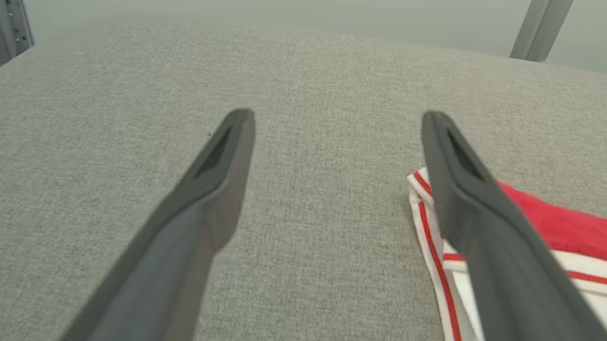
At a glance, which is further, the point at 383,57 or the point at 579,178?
the point at 383,57

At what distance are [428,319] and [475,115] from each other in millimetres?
186

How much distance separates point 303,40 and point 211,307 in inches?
11.66

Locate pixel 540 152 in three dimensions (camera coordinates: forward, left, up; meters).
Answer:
(0.304, -0.176, 0.013)

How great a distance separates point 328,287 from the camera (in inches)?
8.63

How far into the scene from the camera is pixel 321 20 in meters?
0.73

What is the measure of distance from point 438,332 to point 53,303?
0.18 meters

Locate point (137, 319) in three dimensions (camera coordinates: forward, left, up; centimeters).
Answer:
(6.3, 2.3, -2.1)

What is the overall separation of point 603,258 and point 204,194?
23.2 centimetres

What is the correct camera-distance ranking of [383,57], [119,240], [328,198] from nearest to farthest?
[119,240] → [328,198] → [383,57]

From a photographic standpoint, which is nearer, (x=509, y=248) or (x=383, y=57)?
(x=509, y=248)

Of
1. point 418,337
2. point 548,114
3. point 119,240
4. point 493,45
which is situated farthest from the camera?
point 493,45

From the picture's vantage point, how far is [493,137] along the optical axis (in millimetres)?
313

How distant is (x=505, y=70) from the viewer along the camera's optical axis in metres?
0.41

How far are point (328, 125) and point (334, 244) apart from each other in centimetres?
10.2

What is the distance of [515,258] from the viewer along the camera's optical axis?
69 mm

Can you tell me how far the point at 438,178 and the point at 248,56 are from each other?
1.046ft

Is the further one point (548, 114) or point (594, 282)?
point (548, 114)

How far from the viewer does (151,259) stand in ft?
0.23

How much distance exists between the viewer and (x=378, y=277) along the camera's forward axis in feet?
0.74

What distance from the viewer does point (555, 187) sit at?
27.8 centimetres

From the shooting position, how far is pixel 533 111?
1.138 feet

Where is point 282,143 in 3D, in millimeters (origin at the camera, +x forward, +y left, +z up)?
(289, 14, 19)
